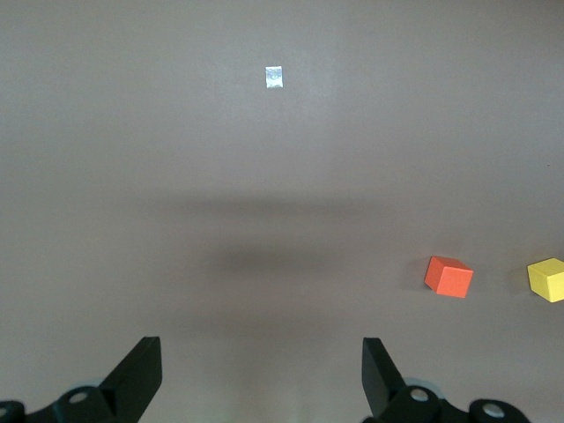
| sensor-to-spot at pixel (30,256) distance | 22.0 inches |
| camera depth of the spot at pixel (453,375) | 25.0 inches |
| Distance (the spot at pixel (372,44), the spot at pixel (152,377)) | 20.3 inches |
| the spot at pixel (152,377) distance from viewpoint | 5.6 inches |
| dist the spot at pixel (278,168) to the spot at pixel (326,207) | 3.9 inches |
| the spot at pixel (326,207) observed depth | 21.9 inches |
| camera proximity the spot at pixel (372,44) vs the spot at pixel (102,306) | The spot at pixel (372,44) |
